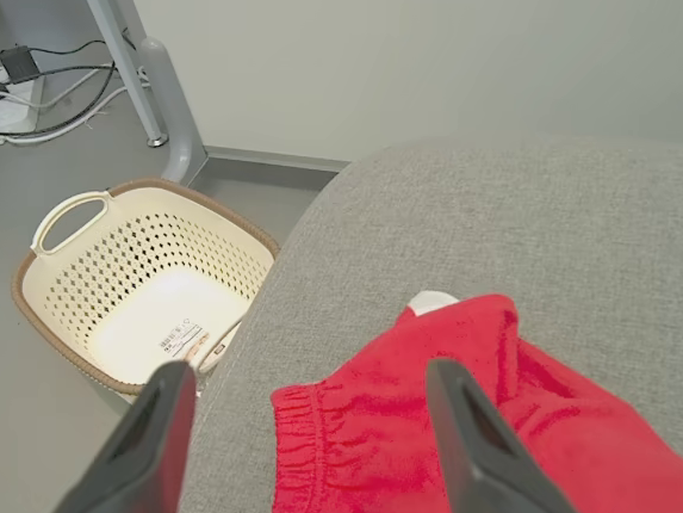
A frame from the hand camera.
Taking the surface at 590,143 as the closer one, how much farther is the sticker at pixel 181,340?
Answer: Around 36.9 centimeters
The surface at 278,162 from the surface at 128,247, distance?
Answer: Around 25.4 centimeters
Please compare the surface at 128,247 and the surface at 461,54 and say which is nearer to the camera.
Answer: The surface at 461,54
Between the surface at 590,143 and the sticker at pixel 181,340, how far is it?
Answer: Around 53.7 centimeters
